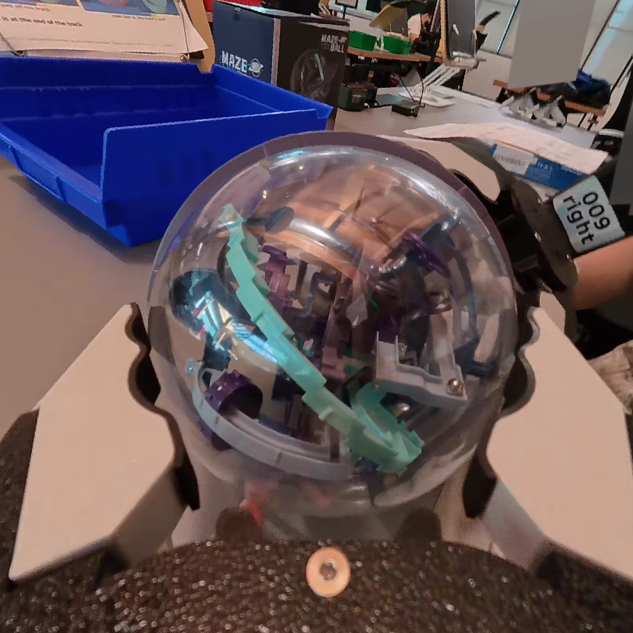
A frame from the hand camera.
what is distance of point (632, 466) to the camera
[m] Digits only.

0.065

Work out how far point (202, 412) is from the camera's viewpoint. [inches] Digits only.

4.7

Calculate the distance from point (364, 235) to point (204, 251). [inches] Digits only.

2.2

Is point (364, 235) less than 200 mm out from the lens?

Yep.

